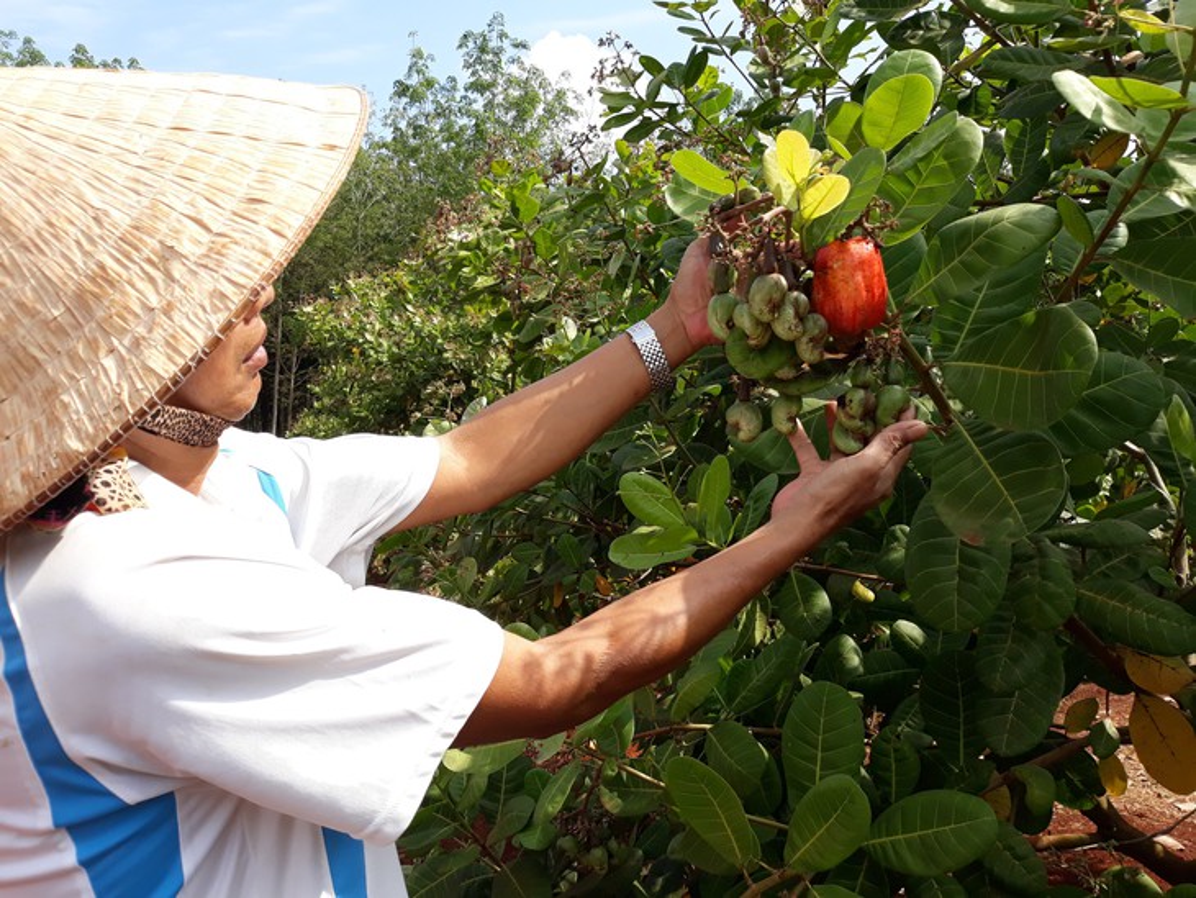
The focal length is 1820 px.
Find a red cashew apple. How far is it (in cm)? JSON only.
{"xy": [849, 287], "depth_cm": 116.7}
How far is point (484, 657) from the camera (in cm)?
119.4
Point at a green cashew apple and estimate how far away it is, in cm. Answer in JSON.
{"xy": [757, 356], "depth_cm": 121.2}
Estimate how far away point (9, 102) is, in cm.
125.0
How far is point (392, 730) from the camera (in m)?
1.17
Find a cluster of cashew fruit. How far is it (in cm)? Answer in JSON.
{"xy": [805, 336], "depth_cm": 117.5}
